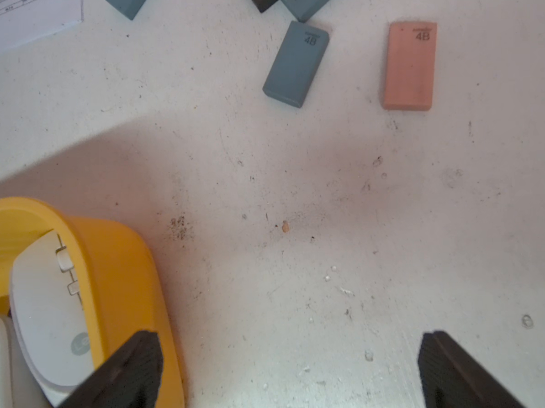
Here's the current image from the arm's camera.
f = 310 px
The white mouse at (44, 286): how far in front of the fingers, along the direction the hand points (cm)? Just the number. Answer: 6
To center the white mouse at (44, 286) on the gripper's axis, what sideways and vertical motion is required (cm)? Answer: left: 13, down: 3
